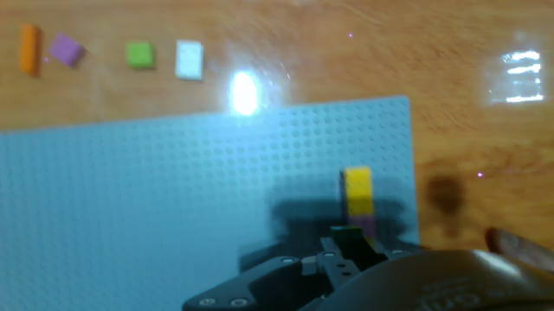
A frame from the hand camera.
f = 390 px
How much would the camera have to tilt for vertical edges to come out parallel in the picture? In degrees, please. 88°
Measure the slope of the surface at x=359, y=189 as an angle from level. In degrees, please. 4°
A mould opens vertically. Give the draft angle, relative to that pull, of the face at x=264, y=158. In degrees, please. 90°
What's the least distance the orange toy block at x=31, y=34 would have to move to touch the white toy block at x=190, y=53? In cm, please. 9.0 cm
